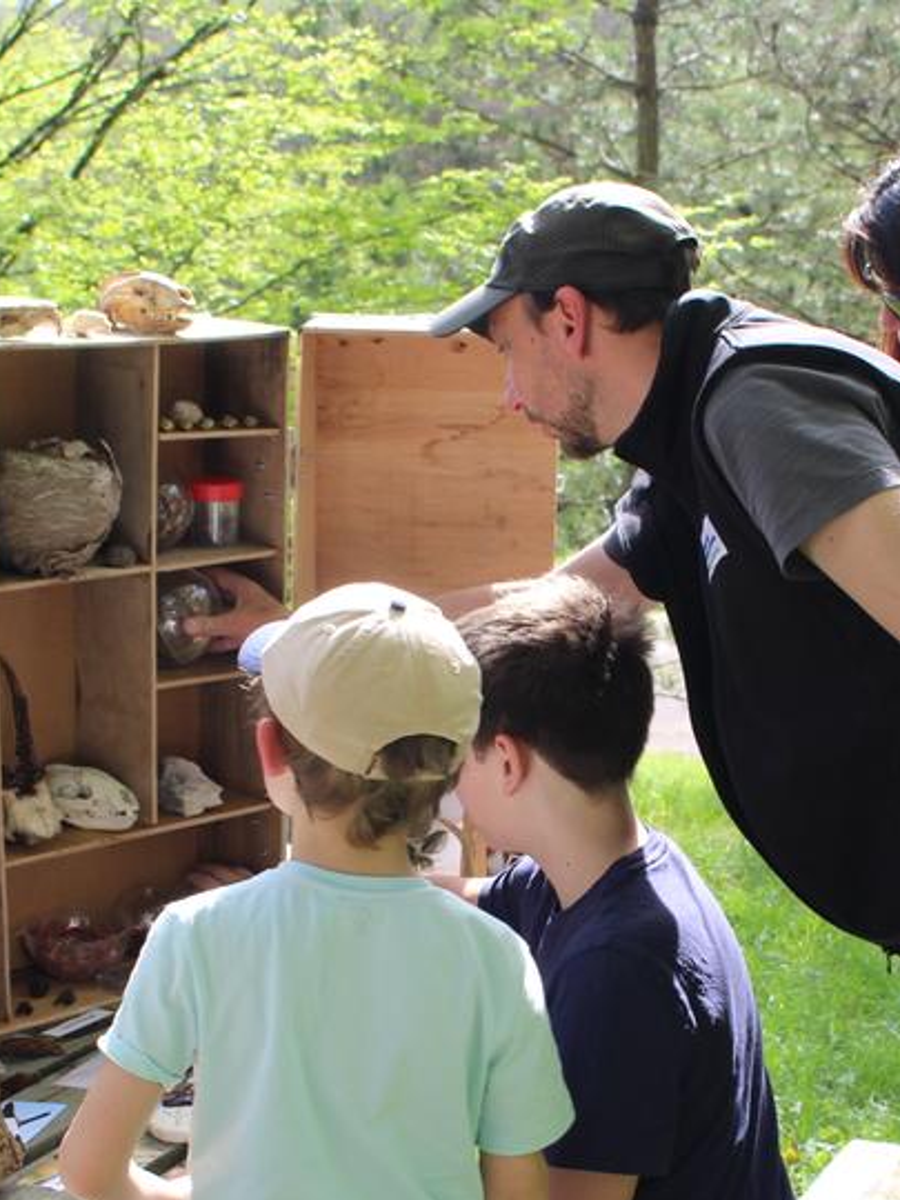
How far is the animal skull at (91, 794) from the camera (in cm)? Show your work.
Endpoints: (49, 795), (138, 802)
Real size ≈ 16.6 cm
Size in pixels = √((138 - 49)² + (802 - 795)²) = 89 px
Focal length ≈ 2010 px
Distance = focal length × real size / size in pixels = 2010 × 16.6 / 89 = 374.9 cm
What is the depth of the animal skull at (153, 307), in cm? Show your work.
Endpoints: (98, 303), (196, 303)
Real size ≈ 17.4 cm
Size in pixels = 196 - 98 = 98 px
Distance = focal length × real size / size in pixels = 2010 × 17.4 / 98 = 356.9 cm
